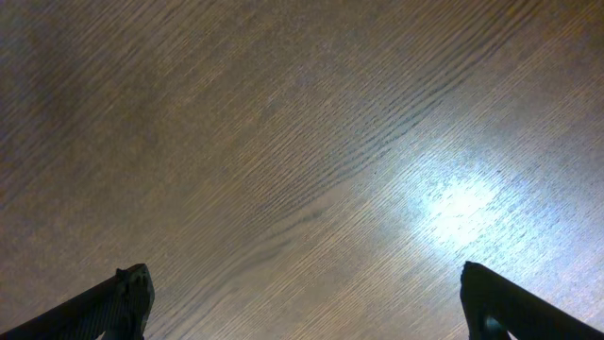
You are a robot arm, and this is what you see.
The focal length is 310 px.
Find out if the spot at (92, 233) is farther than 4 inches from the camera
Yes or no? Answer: yes
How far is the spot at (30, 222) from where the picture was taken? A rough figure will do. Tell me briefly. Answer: Roughly 9 inches.
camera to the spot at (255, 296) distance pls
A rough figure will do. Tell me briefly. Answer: Around 10 inches.
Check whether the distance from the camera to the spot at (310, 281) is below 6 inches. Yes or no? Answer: no
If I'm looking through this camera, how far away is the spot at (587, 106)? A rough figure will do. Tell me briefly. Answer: Estimated at 10 inches.
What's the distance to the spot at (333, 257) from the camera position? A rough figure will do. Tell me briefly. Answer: 10 inches.
